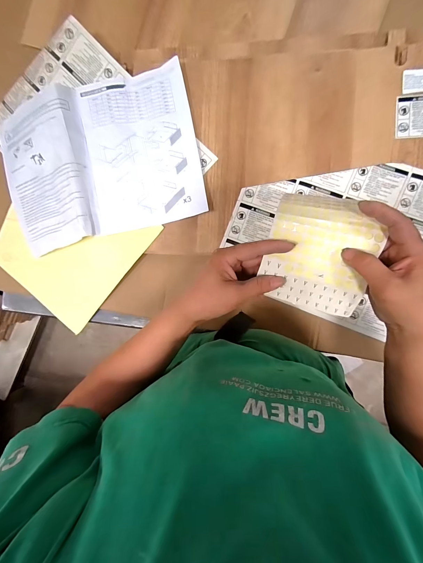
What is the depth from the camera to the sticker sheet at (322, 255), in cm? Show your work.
Opposite edges: (342, 198), (306, 310)
True size across the view: about 14.6 cm
Size in pixels = sqrt((342 - 306)^2 + (310 - 198)^2) = 118 px
Focal length: about 250 px
Depth = focal length * true size / size in pixels = 250 * 14.6 / 118 = 30.9 cm
